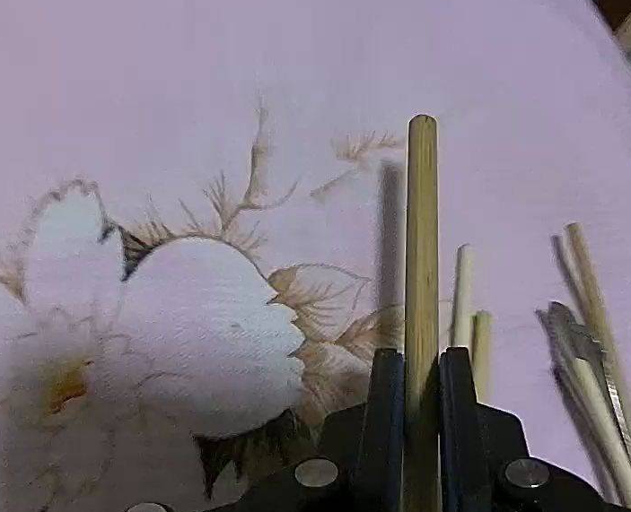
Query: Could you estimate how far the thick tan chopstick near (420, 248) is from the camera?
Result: about 5.7 inches
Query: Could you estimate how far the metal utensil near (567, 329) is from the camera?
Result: about 6.9 inches
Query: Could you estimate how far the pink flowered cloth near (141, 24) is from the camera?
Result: about 7.2 inches
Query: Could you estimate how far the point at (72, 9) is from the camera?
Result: about 7.0 inches
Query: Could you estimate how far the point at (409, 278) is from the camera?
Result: about 5.6 inches
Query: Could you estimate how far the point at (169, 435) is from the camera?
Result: about 5.0 inches
